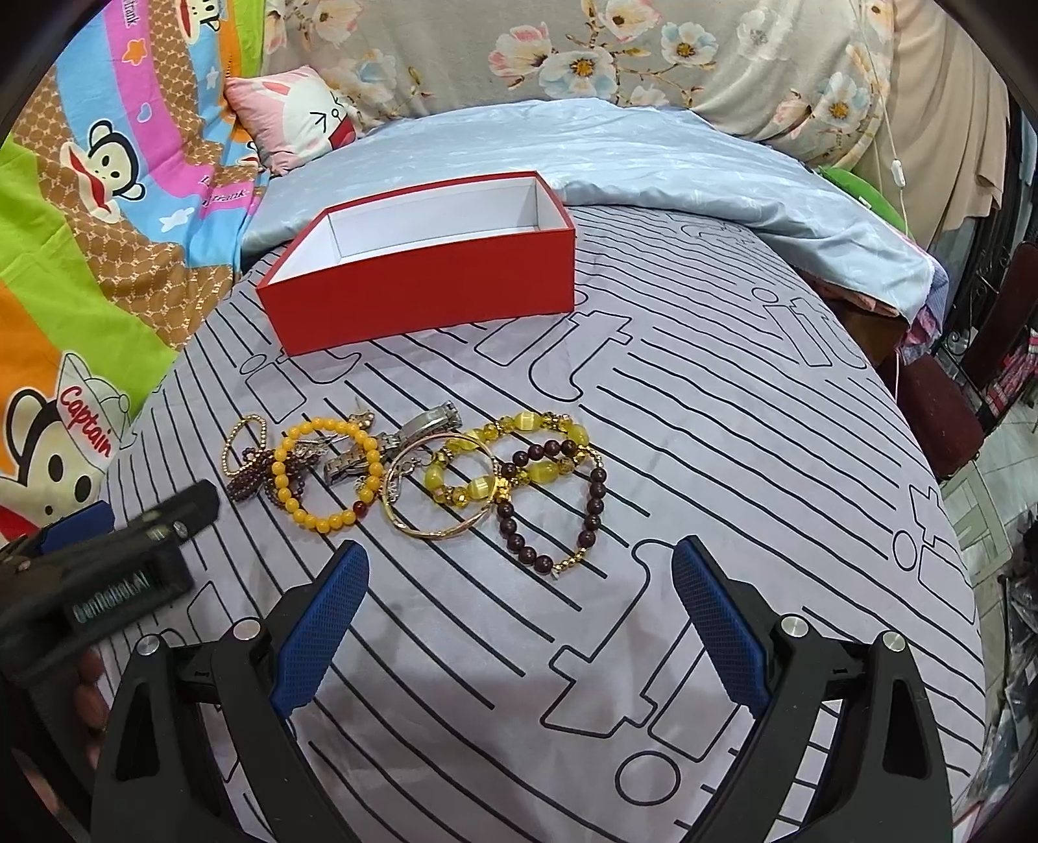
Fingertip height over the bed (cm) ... 4.5
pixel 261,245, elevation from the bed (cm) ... 1.8
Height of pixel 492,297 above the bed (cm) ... 1.9
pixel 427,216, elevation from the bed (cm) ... 2.5
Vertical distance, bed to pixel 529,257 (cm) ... 4.8
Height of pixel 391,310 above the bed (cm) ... 2.3
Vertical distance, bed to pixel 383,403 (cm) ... 0.0
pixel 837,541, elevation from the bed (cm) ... 0.0
